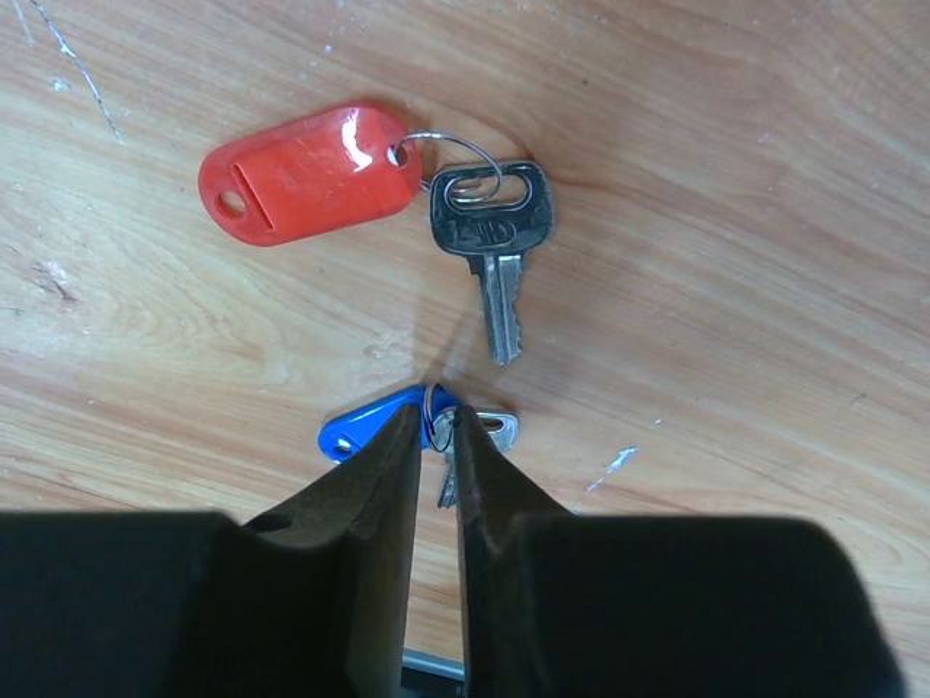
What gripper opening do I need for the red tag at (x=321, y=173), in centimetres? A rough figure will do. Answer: 2
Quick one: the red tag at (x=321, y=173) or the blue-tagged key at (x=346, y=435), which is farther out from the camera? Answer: blue-tagged key
